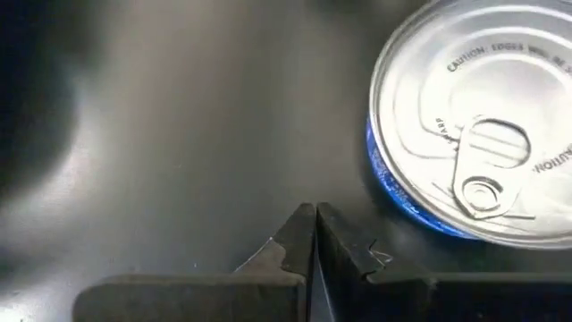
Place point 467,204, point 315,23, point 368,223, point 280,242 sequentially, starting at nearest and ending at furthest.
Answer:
point 280,242
point 467,204
point 368,223
point 315,23

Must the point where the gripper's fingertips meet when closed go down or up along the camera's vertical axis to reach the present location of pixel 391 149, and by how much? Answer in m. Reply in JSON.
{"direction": "up", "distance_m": 0.024}

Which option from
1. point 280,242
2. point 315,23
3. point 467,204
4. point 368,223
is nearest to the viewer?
point 280,242

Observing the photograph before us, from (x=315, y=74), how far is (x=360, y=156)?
0.152 feet

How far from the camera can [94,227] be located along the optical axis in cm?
14.8

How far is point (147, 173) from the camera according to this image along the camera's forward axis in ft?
0.487

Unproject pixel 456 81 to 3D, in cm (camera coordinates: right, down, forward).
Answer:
(6.1, -3.0, 10.4)

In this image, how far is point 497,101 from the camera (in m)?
0.102

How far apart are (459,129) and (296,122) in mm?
69

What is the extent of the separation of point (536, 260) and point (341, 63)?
11.3 centimetres

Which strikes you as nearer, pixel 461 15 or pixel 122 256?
pixel 461 15

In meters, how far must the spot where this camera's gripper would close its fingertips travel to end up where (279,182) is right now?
0.031

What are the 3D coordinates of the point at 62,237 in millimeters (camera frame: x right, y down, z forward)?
(-119, 39, 151)

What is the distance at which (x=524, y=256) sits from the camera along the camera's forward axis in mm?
107

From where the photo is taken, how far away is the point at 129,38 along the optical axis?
168 millimetres

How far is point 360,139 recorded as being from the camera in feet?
0.433

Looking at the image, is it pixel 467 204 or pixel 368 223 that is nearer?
pixel 467 204

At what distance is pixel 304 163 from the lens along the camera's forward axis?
0.135m

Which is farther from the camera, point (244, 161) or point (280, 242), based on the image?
point (244, 161)

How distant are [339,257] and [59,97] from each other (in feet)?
0.612

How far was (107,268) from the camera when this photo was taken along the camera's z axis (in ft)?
0.468

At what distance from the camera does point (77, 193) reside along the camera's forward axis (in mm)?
154

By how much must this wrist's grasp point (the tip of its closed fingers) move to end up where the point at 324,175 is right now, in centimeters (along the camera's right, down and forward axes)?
(0.6, -1.4, 2.2)

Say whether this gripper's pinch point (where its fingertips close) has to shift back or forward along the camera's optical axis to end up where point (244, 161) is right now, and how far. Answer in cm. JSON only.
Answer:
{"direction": "forward", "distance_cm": 3.1}

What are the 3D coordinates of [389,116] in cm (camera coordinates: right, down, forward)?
(3.6, -1.7, 10.3)

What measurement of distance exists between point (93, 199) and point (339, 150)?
0.427 feet

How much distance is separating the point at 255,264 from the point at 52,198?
155mm
